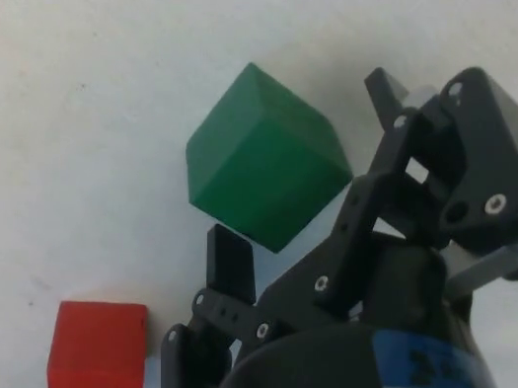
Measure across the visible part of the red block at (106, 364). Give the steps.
Actual size ≈ 4.7 cm
Opposite edges: (48, 363), (143, 366)
Apparent size = √((143 − 48)² + (366 − 363)²) = 95 px
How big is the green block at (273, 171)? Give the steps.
Actual size ≈ 6.5 cm
Opposite edges: (205, 120), (321, 208)
Apparent size = √((321 − 205)² + (208 − 120)²) = 146 px
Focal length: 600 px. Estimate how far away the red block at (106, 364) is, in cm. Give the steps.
Distance from the camera = focal length × actual size ÷ apparent size = 600 × 4.7 ÷ 95 = 29.7 cm
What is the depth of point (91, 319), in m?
0.331
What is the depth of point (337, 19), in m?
0.249
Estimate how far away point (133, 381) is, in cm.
31.0
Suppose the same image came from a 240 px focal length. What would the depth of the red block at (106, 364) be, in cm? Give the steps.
Distance from the camera = focal length × actual size ÷ apparent size = 240 × 4.7 ÷ 95 = 11.9 cm
